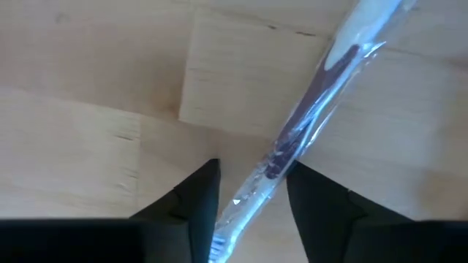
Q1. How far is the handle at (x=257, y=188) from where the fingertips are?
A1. approx 0.9 cm

